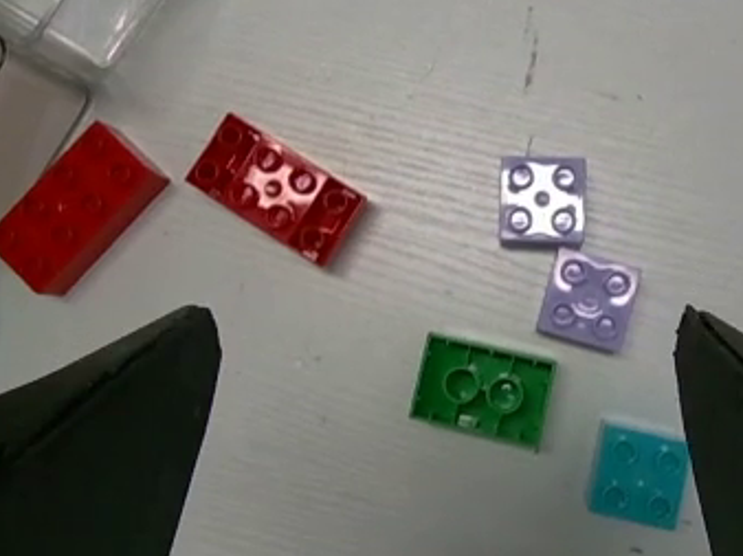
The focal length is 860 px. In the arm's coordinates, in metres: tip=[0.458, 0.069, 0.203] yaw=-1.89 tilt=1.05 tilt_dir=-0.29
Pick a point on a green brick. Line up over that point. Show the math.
Green brick: at (489, 392)
Spot straight below the gripper: (490, 353)
Gap right in the image ≈ -0.001 m
Gap up in the image ≈ -0.014 m
Image right, in the arm's axes = (cos(yaw), sin(yaw)) = (cos(-1.89), sin(-1.89)) = (-0.314, -0.949)
Image up, in the arm's axes = (-sin(yaw), cos(yaw)) = (0.949, -0.314)
Move = gap right * image right + gap up * image up = -0.001 * (-0.314, -0.949) + (-0.014) * (0.949, -0.314) = (-0.013, 0.005) m
Target = tip + move = (0.458, 0.069) + (-0.013, 0.005) = (0.445, 0.074) m
Distance to move = sqrt((-0.013)^2 + 0.005^2) = 0.014 m
Lined up before moving (within 0.02 m)? 0.014 < 0.02, so yes
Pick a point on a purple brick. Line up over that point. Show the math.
Purple brick: at (592, 293)
Spot straight below the gripper: (490, 353)
Gap right in the image ≈ 0.037 m
Gap up in the image ≈ 0.022 m
Image right, in the arm's axes = (cos(yaw), sin(yaw)) = (cos(-1.89), sin(-1.89)) = (-0.314, -0.949)
Image up, in the arm's axes = (-sin(yaw), cos(yaw)) = (0.949, -0.314)
Move = gap right * image right + gap up * image up = 0.037 * (-0.314, -0.949) + 0.022 * (0.949, -0.314) = (0.009, -0.042) m
Target = tip + move = (0.458, 0.069) + (0.009, -0.042) = (0.467, 0.027) m
Distance to move = sqrt(0.009^2 + (-0.042)^2) = 0.043 m
Lined up before moving (within 0.02 m)? 0.043 >= 0.02, so no
